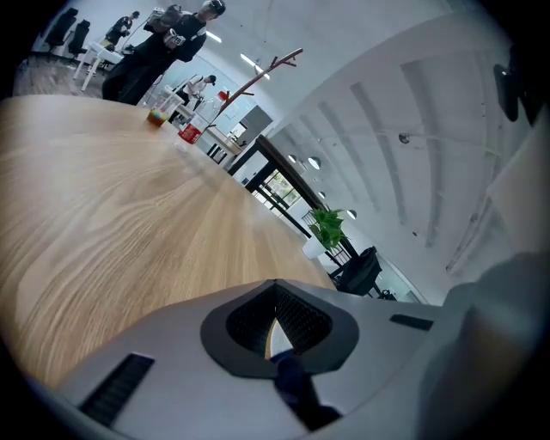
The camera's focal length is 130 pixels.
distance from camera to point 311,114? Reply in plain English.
By my estimate, point 311,114 is 3.58 m from the camera.
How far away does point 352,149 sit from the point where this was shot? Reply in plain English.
The depth of point 352,149 is 3.53 m.
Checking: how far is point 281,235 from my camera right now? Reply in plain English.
The range from the camera to point 281,235 is 0.54 m.
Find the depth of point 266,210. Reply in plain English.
The range from the camera to point 266,210 is 0.65 m.
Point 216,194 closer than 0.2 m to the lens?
No.
